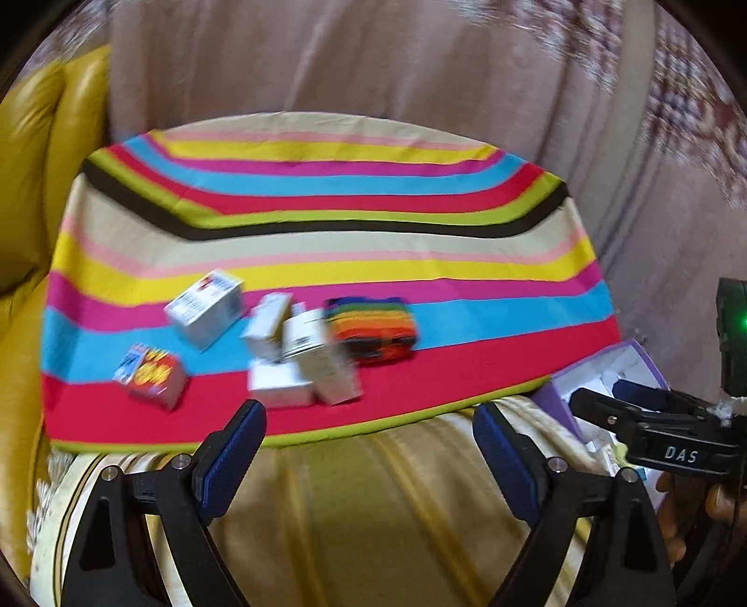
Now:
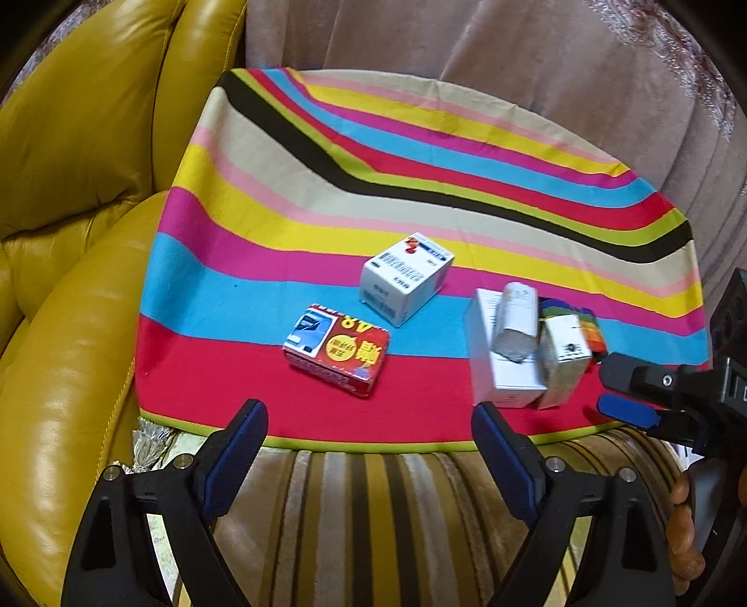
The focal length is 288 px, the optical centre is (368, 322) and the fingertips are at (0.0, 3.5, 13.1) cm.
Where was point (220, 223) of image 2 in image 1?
[86, 293]
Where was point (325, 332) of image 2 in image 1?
[136, 365]
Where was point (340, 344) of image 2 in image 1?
[142, 372]
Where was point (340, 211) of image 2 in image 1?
[182, 261]
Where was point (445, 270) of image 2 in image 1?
[234, 297]
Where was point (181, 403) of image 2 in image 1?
[74, 432]
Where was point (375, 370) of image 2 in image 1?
[174, 388]
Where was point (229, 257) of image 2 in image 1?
[95, 317]
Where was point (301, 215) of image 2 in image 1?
[149, 272]
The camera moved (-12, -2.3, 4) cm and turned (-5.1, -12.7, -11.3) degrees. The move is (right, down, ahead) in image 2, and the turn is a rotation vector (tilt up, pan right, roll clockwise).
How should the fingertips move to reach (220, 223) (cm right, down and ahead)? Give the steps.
In image 1: (86, 293)
Lens distortion: too large to triangulate
Depth ~ 22.9 cm
Right of the camera ~ -13.6 cm
Down from the camera ~ -9.1 cm
Offset = (right, down, depth) - fingertips = (-13.6, -9.1, 22.9) - (0.0, 3.5, 13.1) = (-13.6, -12.6, 9.8) cm
Between the fingers? no
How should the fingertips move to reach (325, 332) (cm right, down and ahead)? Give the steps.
In image 1: (136, 365)
Lens distortion: too large to triangulate
Depth ~ 17.5 cm
Right of the camera = (x - centre x) * depth / focal length = (325 - 368) * 17.5 / 288 = -2.6 cm
Down from the camera = (y - centre y) * depth / focal length = (332 - 322) * 17.5 / 288 = 0.6 cm
Offset = (right, down, depth) - fingertips = (-2.6, 0.6, 17.5) - (0.0, 3.5, 13.1) = (-2.6, -2.9, 4.4) cm
Between the fingers? no
